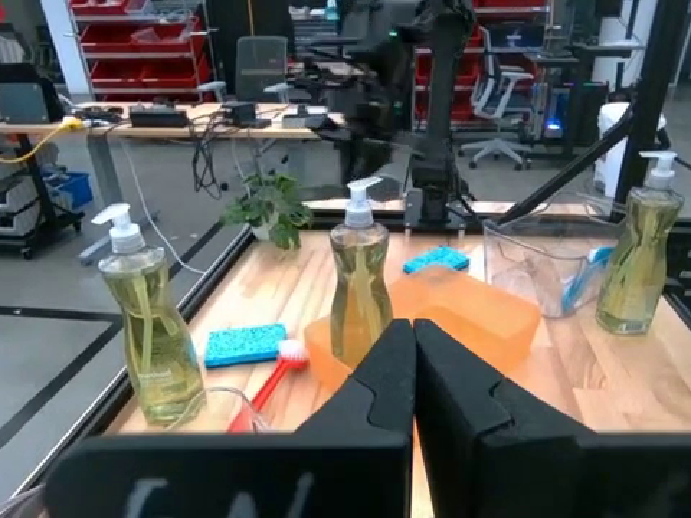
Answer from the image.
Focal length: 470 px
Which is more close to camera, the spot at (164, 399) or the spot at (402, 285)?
the spot at (164, 399)
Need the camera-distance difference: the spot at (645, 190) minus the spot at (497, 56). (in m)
-3.32 m, approximately.
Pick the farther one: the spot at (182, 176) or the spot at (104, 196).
The spot at (182, 176) sits farther back.
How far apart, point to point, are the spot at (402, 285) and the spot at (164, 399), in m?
I get 0.34 m.
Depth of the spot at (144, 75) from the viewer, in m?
4.66 m, roughly.
